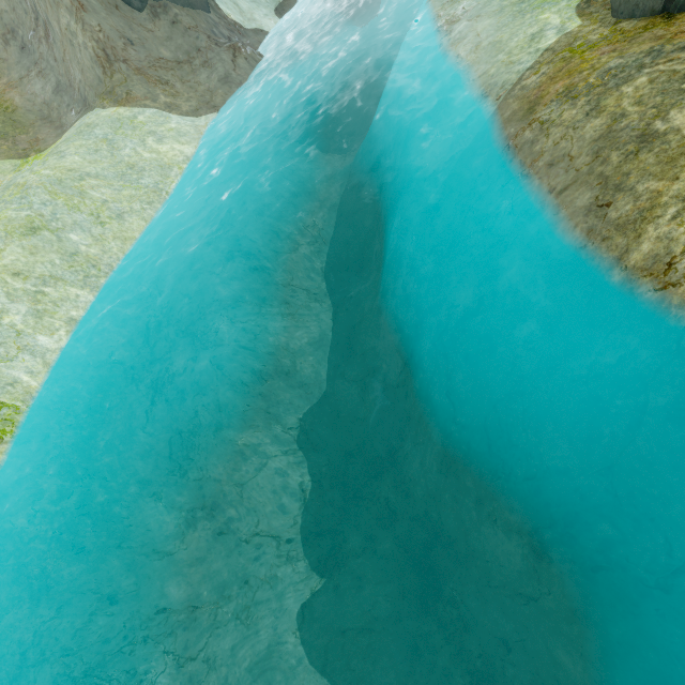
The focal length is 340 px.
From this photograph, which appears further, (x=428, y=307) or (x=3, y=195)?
(x=3, y=195)

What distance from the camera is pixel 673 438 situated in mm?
5605

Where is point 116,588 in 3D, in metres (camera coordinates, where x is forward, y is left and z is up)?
(10.72, 7.08, -7.69)

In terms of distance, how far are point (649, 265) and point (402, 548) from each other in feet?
39.7

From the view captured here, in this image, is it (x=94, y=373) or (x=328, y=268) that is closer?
(x=94, y=373)

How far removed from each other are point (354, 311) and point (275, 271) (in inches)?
178

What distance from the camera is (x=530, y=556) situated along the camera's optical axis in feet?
26.8

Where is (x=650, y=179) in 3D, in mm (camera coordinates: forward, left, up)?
(5594, -5026, 2666)

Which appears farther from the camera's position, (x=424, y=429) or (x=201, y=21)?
(x=201, y=21)

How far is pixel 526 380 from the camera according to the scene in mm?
7355

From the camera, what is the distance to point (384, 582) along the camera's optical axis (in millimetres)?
12383

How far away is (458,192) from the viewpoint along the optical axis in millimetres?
9609

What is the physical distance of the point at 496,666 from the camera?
9938 mm

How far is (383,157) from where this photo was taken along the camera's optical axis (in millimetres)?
15719

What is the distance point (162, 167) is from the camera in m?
17.8

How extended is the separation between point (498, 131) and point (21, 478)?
17.8 metres

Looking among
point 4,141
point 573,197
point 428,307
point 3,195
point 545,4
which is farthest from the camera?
point 4,141

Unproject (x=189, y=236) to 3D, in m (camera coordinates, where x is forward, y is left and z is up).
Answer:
(16.44, 7.32, 5.11)

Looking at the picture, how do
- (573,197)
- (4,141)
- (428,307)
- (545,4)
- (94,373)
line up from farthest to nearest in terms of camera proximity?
1. (4,141)
2. (94,373)
3. (545,4)
4. (428,307)
5. (573,197)

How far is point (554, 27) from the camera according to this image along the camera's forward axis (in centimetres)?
944

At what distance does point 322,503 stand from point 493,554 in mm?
6577

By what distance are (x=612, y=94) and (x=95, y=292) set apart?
1802 centimetres

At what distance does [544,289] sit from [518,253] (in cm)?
109
